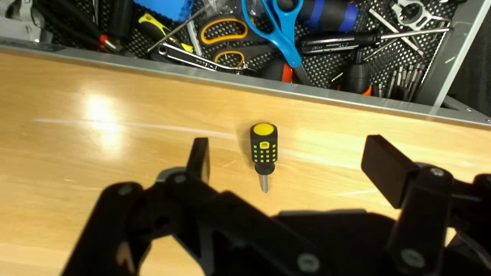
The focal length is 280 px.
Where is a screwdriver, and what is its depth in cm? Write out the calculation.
Position in the image: (263, 130)
Opposite edges: (251, 157), (277, 157)
Size in pixels = 277 - 251 = 26 px
Physical size ≈ 3.0 cm
Distance from the camera = focal length * physical size / size in pixels = 280 * 3.0 / 26 = 32.3 cm
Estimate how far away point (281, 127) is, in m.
0.345
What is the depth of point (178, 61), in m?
0.417
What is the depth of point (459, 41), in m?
0.405
